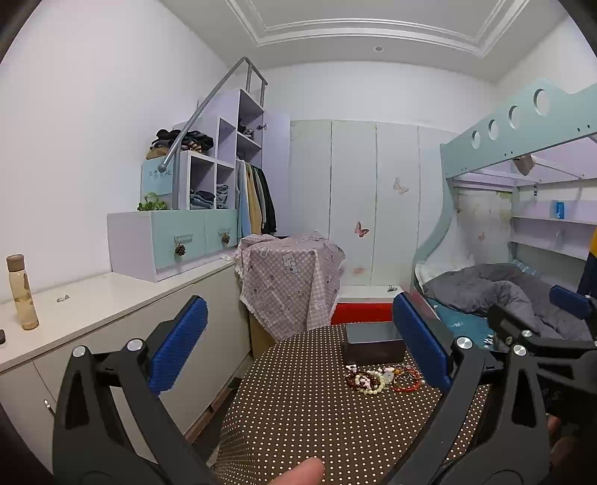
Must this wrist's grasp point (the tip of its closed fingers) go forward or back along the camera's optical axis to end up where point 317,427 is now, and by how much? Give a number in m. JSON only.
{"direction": "forward", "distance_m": 0.144}

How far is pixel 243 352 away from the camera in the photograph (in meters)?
1.330

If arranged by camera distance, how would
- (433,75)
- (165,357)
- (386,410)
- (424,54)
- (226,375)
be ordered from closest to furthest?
(165,357) → (386,410) → (226,375) → (424,54) → (433,75)

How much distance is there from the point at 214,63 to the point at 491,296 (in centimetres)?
275.3

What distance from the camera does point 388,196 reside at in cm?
183.7

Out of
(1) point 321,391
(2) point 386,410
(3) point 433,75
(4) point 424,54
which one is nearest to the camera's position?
(2) point 386,410

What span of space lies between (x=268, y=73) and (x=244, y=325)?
2273 mm

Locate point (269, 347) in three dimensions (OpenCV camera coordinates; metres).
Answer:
(-0.197, 0.758, 1.362)

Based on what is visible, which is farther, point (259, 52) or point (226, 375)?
point (259, 52)

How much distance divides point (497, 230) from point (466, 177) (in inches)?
24.71

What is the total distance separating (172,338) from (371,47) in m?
2.359

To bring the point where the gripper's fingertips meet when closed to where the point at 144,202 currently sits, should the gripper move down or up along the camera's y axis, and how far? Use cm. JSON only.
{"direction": "up", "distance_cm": 18.7}

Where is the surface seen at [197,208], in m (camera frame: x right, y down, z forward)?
(-0.521, -0.114, 1.098)

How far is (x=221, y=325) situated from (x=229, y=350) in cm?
20.3

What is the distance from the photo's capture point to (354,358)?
44.6 centimetres

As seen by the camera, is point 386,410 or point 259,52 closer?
point 386,410

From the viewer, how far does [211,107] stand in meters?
1.445

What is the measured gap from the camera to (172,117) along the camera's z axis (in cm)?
125.1

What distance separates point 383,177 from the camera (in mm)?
1830

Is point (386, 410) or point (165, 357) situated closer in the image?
point (165, 357)

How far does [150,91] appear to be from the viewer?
3.280ft

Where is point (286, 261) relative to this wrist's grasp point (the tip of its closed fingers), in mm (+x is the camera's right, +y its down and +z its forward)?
(-77, 137, 1156)

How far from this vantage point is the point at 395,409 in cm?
29.5

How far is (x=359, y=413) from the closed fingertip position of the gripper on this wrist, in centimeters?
34.9

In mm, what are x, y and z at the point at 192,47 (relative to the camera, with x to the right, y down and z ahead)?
(-847, -1448, 1241)

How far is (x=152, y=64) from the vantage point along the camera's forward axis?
3.047ft

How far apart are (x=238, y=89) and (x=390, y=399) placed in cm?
183.2
